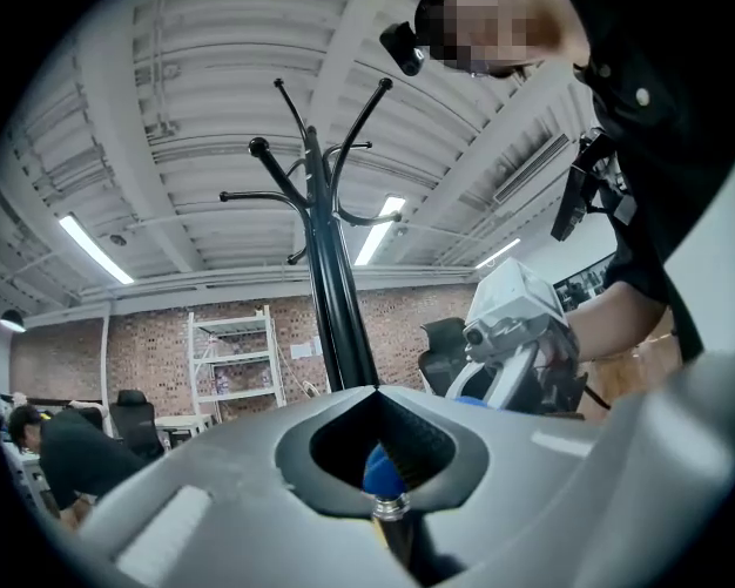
Quick one: pixel x=220, y=389 or the pole at x=337, y=319, which is farther out from the camera? Use a full sentence.
In this photo, of the pole at x=337, y=319 and pixel x=220, y=389, the more distant one is pixel x=220, y=389.
What is the direct line distance between the pole at x=337, y=319 and pixel x=403, y=191? Use a full sentence.
The distance of the pole at x=337, y=319 from pixel x=403, y=191 is about 2.42 m.
Pixel x=403, y=191: less than 4.8 m from camera? Return a boolean.
true
Which is closest to the camera between pixel x=287, y=274 and pixel x=353, y=203? Use a full sentence.
Out of pixel x=287, y=274 and pixel x=353, y=203, closest to the camera is pixel x=353, y=203.
Depth comparison between pixel x=452, y=228 and pixel x=257, y=363: which is farther? Use a full sentence.
Comparing pixel x=452, y=228 with pixel x=257, y=363, the object at greater depth is pixel x=452, y=228.
What is the depth value of pixel x=460, y=184? Use a full sentence.
Seen from the camera, pixel x=460, y=184 lies at a depth of 1.79 m.
